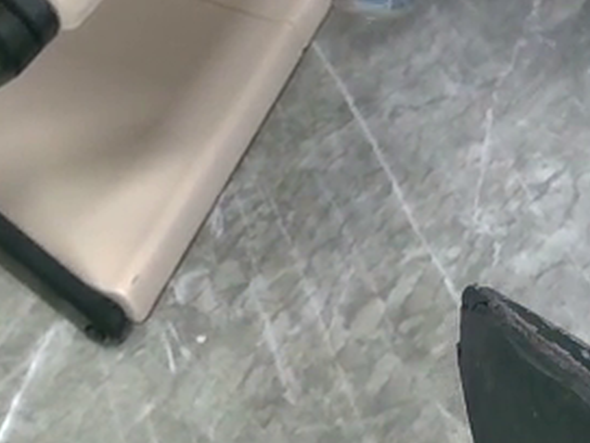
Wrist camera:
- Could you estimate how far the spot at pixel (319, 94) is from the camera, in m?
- 0.561 m
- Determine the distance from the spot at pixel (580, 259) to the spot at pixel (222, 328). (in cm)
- 20.7 cm
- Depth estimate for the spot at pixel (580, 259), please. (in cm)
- 49.1 cm
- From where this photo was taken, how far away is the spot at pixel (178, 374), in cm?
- 43.8 cm
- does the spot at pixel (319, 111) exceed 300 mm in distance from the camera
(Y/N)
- Y
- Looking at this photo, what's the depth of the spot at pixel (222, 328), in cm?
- 45.4 cm
